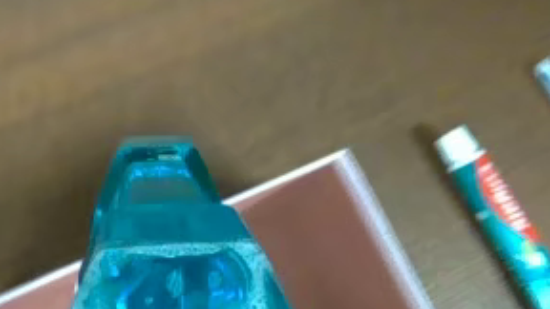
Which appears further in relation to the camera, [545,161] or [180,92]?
[545,161]

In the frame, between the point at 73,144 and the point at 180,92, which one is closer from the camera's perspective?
the point at 73,144

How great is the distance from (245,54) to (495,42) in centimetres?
19.4

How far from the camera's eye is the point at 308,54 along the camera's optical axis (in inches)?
17.25

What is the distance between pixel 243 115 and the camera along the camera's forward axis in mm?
409

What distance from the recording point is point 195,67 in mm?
410

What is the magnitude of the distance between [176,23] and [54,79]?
0.298 feet

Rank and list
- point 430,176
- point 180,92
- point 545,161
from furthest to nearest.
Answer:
1. point 545,161
2. point 430,176
3. point 180,92

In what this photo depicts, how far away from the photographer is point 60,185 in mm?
358

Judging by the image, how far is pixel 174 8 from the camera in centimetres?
42.0

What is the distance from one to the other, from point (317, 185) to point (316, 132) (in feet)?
0.326

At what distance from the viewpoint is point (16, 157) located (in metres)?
0.356

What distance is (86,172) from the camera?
366 millimetres

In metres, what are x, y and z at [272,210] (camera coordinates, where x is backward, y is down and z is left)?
(-0.366, 0.033, 0.003)

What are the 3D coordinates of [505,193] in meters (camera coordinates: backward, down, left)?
(-0.420, 0.026, -0.146)

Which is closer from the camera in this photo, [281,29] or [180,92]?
[180,92]

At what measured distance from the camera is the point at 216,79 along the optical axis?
41.2cm

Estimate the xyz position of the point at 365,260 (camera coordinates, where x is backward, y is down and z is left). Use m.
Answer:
(-0.317, 0.053, -0.044)

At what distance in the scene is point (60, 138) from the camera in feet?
1.207

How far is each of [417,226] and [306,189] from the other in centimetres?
11.7

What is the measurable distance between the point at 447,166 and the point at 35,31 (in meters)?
0.289

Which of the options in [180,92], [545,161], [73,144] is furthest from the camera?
[545,161]

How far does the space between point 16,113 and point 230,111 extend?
5.31 inches
